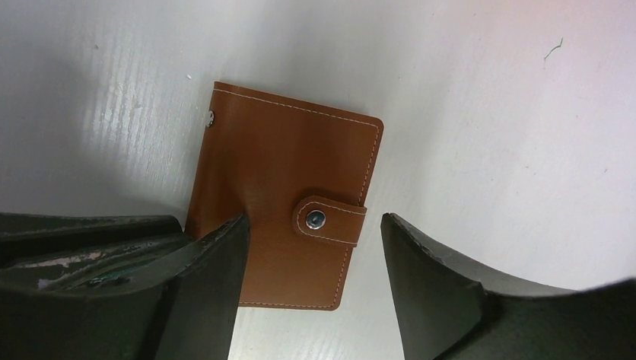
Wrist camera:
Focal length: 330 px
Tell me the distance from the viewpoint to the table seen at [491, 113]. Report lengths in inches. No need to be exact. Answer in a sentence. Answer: Relative to the camera, the table seen at [491, 113] sits at a depth of 8 inches.
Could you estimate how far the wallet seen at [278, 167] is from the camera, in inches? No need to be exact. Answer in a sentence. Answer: In camera coordinates, the wallet seen at [278, 167] has a depth of 6 inches.
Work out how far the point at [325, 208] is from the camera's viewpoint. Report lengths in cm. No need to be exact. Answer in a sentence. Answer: In this image, the depth of the point at [325, 208] is roughly 16 centimeters.
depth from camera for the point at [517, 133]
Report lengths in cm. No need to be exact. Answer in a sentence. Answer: Relative to the camera, the point at [517, 133] sits at a depth of 20 centimeters.
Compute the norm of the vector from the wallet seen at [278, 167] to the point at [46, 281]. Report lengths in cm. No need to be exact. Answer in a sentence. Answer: The actual distance between the wallet seen at [278, 167] and the point at [46, 281] is close to 9 centimeters.
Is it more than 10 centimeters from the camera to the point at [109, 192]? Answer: yes
